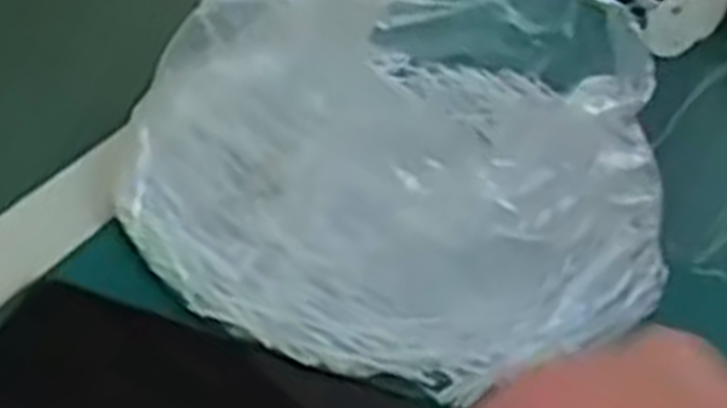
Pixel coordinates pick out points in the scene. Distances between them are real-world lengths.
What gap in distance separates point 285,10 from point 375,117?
6.8cm

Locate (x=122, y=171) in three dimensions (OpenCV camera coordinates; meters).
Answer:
(-0.105, -0.014, 0.584)

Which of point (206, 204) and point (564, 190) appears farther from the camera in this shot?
point (206, 204)

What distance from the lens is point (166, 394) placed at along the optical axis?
55.4 centimetres

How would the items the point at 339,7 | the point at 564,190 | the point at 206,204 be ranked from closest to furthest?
the point at 564,190
the point at 206,204
the point at 339,7

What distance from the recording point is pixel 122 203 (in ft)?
1.907

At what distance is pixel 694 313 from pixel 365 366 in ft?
0.606

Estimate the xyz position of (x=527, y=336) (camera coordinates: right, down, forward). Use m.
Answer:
(0.068, 0.055, 0.536)

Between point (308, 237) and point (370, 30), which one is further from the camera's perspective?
point (370, 30)

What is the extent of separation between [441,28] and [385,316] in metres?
0.193

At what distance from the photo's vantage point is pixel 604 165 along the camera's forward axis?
56.5 centimetres

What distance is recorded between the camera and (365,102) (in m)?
0.609

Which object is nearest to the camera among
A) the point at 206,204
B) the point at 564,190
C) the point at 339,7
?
the point at 564,190

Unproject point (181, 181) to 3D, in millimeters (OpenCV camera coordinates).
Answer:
(-80, -10, 587)

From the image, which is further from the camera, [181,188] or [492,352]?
[181,188]

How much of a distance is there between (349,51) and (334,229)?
0.119 metres

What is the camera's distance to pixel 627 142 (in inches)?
23.61

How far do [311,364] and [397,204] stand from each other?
0.246 ft

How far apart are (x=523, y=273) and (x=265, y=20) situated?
172 mm

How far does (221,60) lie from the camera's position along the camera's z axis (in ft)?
1.969

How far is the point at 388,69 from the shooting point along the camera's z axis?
67.6 centimetres

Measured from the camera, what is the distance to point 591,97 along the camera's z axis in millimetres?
584

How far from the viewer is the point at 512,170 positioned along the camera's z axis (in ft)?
1.711
